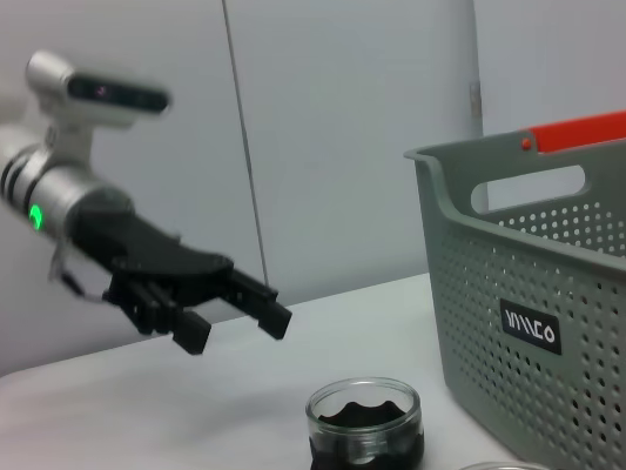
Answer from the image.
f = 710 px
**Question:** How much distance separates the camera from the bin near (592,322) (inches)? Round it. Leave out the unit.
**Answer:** 14

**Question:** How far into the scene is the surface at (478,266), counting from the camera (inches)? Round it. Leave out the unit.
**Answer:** 18

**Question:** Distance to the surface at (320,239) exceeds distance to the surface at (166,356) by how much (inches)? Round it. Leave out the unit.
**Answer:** 7

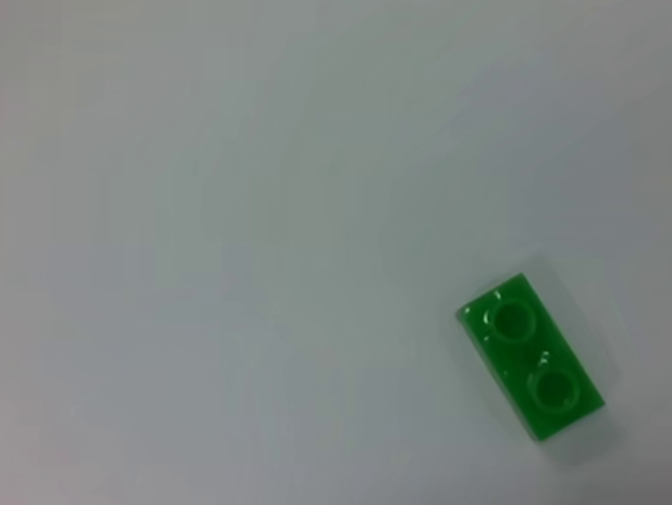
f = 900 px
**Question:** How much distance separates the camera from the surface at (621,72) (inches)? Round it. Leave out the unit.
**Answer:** 8

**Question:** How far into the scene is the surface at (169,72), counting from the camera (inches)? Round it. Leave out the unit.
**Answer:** 8

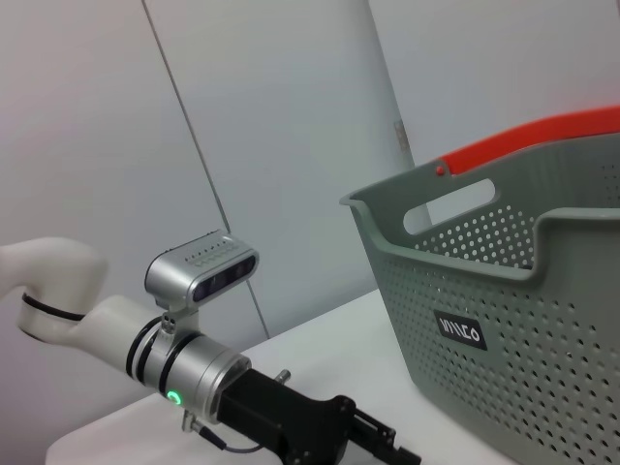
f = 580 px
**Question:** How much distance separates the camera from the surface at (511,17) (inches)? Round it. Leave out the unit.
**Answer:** 25

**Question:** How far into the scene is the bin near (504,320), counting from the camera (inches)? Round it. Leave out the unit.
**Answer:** 14

